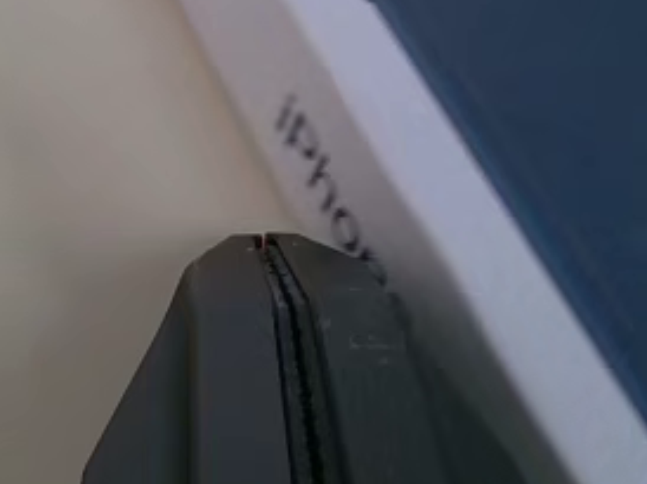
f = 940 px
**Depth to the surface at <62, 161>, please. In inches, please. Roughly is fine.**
Maybe 4 in.

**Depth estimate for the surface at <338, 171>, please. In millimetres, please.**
96 mm from the camera.

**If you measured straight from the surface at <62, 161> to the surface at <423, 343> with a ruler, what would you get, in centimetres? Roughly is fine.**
Straight line: 5 cm.

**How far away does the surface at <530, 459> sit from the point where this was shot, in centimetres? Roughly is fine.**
Roughly 8 cm.

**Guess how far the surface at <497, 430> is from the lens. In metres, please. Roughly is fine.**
Somewhere near 0.08 m.

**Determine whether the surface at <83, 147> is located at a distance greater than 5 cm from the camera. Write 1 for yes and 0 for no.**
1

